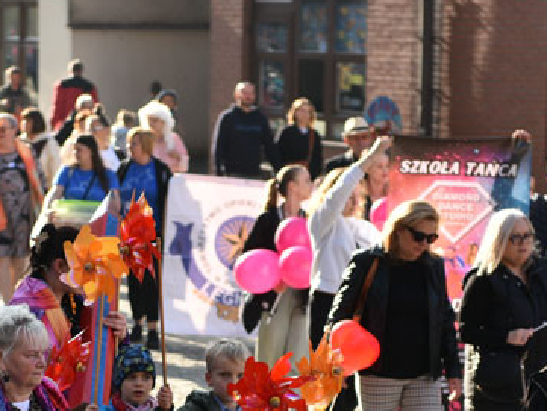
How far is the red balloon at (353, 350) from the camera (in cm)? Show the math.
Opposite edges: (342, 320), (366, 368)
Physical span: about 22.1 cm
Span in the image = sqrt((366 - 342)^2 + (368 - 320)^2) = 54 px
Focal length: about 2080 px
Depth = focal length * physical span / span in the image = 2080 * 22.1 / 54 = 851.3 cm
